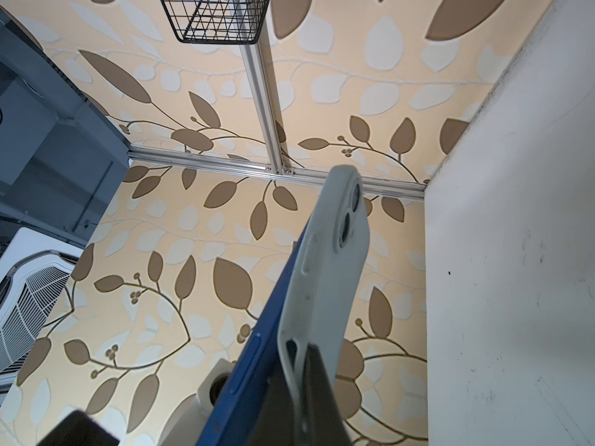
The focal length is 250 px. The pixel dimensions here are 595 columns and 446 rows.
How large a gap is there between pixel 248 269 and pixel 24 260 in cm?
161.5

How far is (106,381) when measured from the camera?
58.6 cm

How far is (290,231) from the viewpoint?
702 millimetres

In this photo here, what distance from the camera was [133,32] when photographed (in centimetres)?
46.4

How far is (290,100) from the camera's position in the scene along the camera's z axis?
534 mm

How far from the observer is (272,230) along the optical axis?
70.6 cm

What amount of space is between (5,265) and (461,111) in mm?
2133

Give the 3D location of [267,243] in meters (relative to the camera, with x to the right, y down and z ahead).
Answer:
(-0.082, 0.053, 0.692)

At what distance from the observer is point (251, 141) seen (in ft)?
2.221

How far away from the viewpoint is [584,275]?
217mm

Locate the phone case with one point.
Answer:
(323,278)

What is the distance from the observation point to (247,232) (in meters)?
0.708

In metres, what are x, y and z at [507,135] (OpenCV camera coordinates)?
(0.291, -0.113, 0.345)

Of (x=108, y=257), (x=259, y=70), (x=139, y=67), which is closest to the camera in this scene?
(x=259, y=70)

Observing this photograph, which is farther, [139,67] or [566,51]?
[139,67]

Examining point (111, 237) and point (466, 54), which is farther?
point (111, 237)

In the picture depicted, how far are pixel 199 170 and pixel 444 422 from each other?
816 mm

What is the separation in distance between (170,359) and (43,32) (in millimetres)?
709
